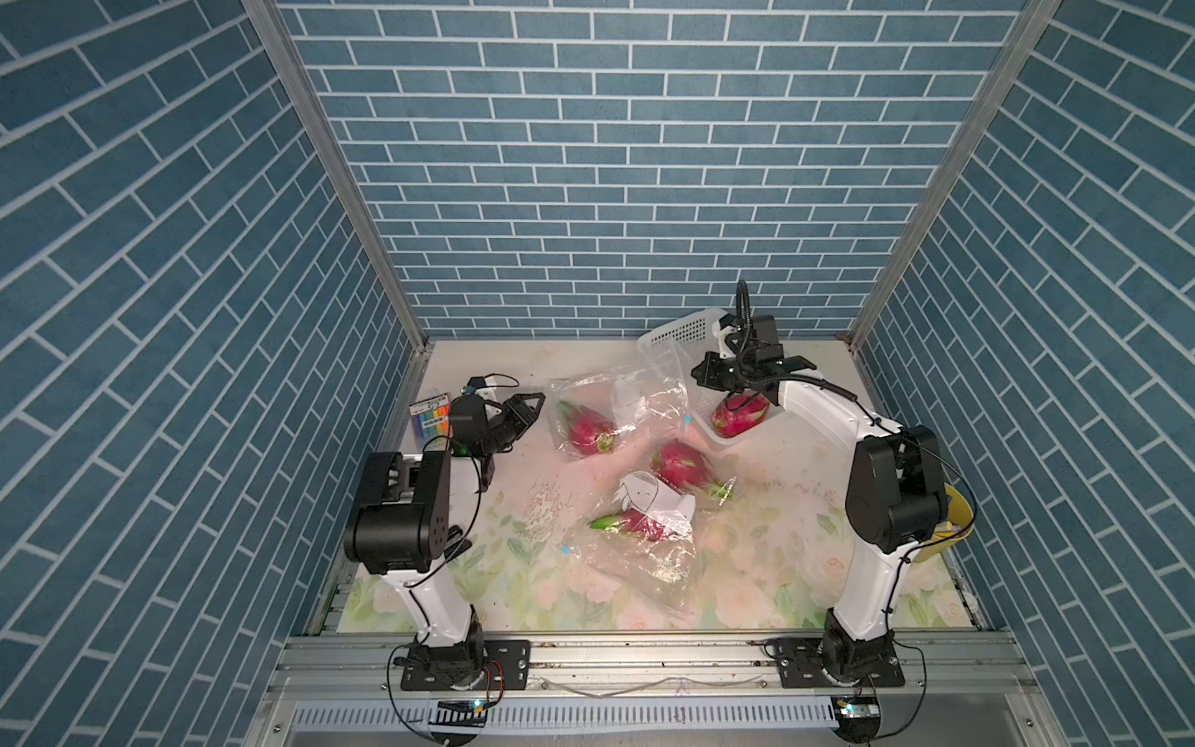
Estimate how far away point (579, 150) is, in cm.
88.7
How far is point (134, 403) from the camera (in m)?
0.526
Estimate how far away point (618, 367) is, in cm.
101.7
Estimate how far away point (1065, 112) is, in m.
0.691
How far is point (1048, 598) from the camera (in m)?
0.715
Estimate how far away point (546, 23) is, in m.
0.730
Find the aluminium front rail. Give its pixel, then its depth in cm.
(717, 693), 73.2 cm
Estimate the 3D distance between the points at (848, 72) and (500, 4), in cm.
58.5
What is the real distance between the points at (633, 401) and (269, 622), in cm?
73.8
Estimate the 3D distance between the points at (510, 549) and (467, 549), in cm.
8.1
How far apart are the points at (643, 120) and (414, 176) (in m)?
0.470
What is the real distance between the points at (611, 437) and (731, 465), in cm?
27.5
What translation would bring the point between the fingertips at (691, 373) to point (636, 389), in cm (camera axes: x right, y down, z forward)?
-11.2, 3.4, 7.3
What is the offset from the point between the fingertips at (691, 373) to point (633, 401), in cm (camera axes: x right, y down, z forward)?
-11.8, 6.1, 5.7
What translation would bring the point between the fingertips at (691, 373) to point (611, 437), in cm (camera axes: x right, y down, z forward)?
-16.6, 13.2, -0.8
